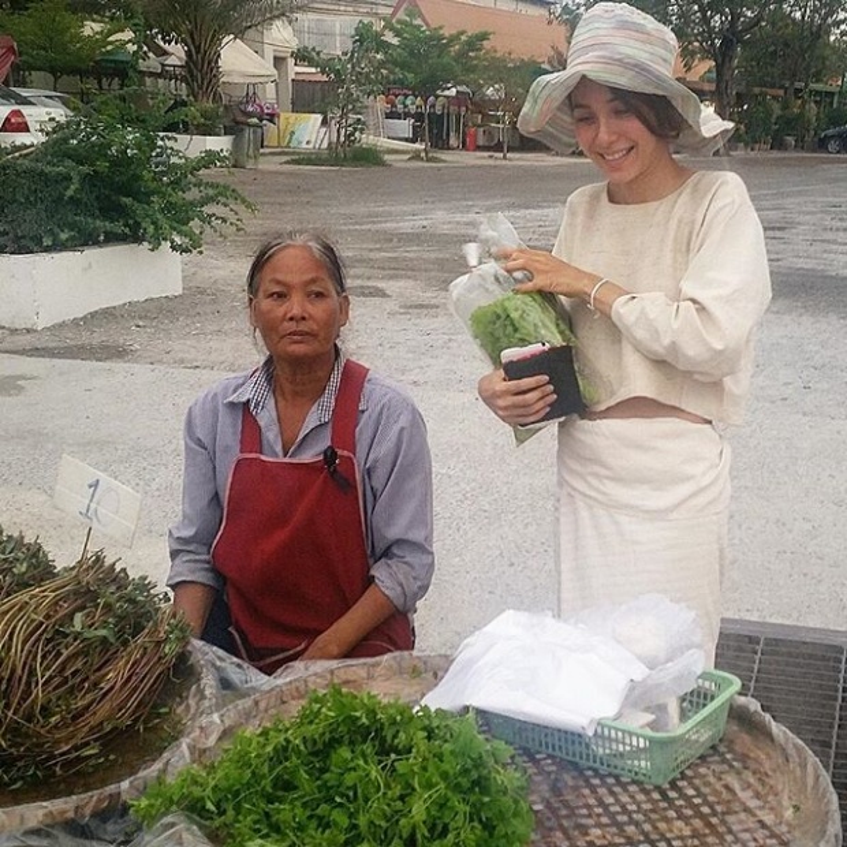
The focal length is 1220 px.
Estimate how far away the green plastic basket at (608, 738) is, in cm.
166.3
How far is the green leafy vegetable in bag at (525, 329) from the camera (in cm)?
234.0
